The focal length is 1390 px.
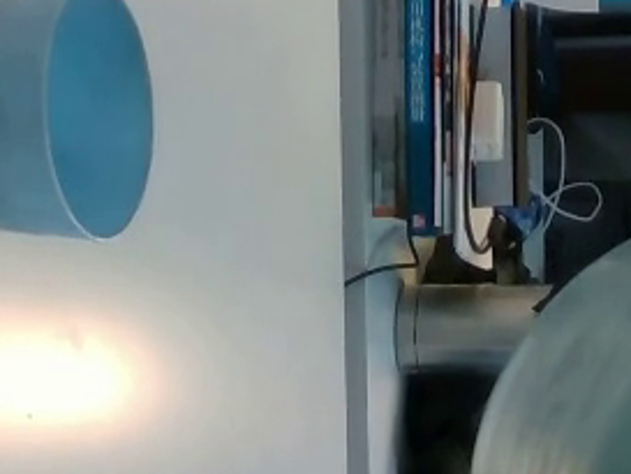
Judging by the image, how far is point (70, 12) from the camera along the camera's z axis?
44.2 centimetres

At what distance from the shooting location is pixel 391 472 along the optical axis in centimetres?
119.9

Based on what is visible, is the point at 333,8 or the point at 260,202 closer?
the point at 260,202

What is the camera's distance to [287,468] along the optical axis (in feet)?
2.949

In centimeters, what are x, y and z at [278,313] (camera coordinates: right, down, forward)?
(-2.4, 4.9, 89.9)

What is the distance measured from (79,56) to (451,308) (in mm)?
835

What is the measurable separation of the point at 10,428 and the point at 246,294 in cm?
29.7

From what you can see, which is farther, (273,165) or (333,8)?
(333,8)

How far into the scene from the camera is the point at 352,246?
1.111 metres

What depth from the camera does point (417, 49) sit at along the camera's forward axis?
1173 mm

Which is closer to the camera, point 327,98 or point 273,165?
point 273,165

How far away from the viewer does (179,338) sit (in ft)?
2.401

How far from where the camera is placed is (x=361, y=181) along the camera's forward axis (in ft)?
3.723

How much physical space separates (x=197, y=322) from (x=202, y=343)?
0.044 ft

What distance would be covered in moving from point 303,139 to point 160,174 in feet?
0.885

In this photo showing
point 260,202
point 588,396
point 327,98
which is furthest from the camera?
point 327,98

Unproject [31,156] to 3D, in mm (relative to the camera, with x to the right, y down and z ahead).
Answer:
(-81, -23, 405)

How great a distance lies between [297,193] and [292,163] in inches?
0.88

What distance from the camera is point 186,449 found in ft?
2.409

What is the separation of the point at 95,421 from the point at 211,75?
24.7 cm

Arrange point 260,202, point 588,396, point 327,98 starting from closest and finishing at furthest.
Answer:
point 588,396, point 260,202, point 327,98

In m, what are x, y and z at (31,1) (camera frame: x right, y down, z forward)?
(-0.084, -0.070, 0.421)

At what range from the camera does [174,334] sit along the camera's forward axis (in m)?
0.729
